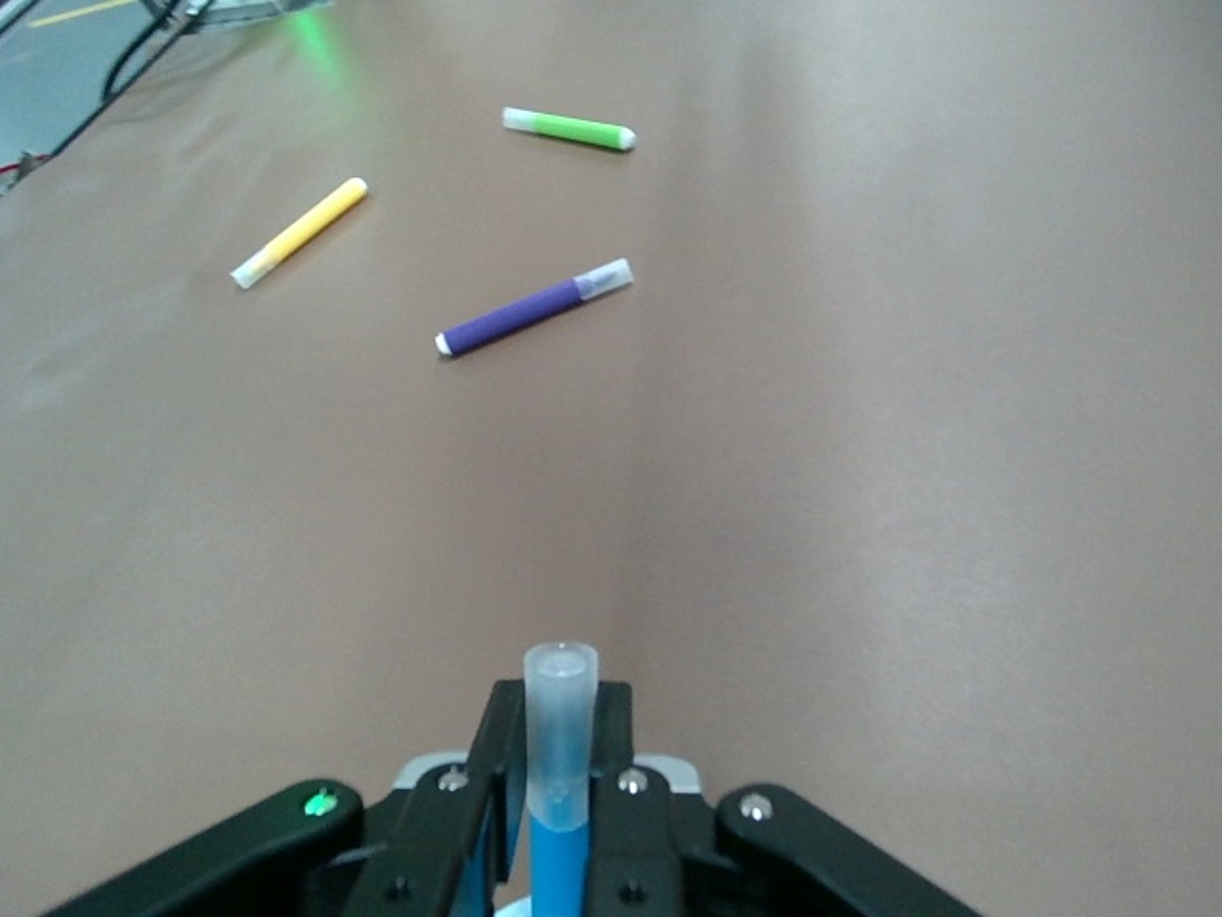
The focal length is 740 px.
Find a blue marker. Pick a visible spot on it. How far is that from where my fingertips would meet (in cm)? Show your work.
Where the fingertips would meet: at (566, 730), depth: about 16.4 cm
Blue marker: at (545, 304), depth: about 46.5 cm
Forward = object depth - fingertip depth = 46.5 - 16.4 = 30.1 cm
Right of the fingertips: about -3.3 cm
Down from the fingertips: about -15.8 cm
Total distance = sqrt(forward^2 + right^2 + down^2) = sqrt(30.1^2 + (-3.3)^2 + (-15.8)^2) = 34.2 cm
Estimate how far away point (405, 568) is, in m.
0.387
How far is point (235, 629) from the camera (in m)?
0.392
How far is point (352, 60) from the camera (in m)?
0.781
